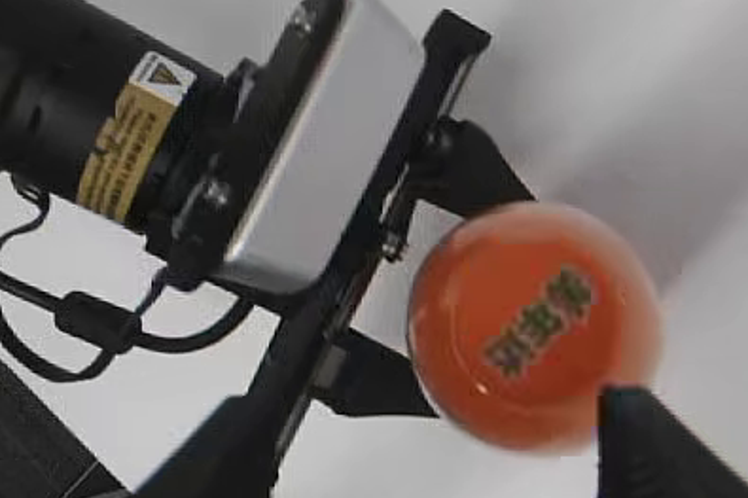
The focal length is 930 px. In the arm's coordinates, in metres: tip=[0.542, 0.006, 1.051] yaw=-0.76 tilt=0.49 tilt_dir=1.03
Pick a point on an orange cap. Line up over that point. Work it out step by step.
Orange cap: pixel (534, 305)
Where the gripper would land: (469, 407)
Gap right in the picture ~ 0.014 m
Gap up in the picture ~ 0.022 m
Picture right, in the arm's axes = (cos(yaw), sin(yaw)) = (cos(-0.76), sin(-0.76)) = (0.725, -0.689)
Picture up, in the arm's axes = (-sin(yaw), cos(yaw)) = (0.689, 0.725)
Move = gap right * picture right + gap up * picture up = 0.014 * (0.725, -0.689) + 0.022 * (0.689, 0.725) = (0.025, 0.006) m
New position = tip + move = (0.542, 0.006) + (0.025, 0.006) = (0.567, 0.012) m
Distance to move = sqrt(0.025**2 + 0.006**2) = 0.026 m
Lined up before the move (within 0.02 m)? 0.026 >= 0.02, so no
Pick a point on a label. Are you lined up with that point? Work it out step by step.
Label: pixel (125, 144)
Where the gripper would land: (469, 407)
Gap right in the picture ~ -0.099 m
Gap up in the picture ~ 0.068 m
Picture right, in the arm's axes = (cos(yaw), sin(yaw)) = (cos(-0.76), sin(-0.76)) = (0.725, -0.689)
Picture up, in the arm's axes = (-sin(yaw), cos(yaw)) = (0.689, 0.725)
Move = gap right * picture right + gap up * picture up = -0.099 * (0.725, -0.689) + 0.068 * (0.689, 0.725) = (-0.025, 0.118) m
New position = tip + move = (0.542, 0.006) + (-0.025, 0.118) = (0.517, 0.124) m
Distance to move = sqrt((-0.025)**2 + 0.118**2) = 0.121 m
Lined up (within 0.02 m)? 0.121 >= 0.02, so no
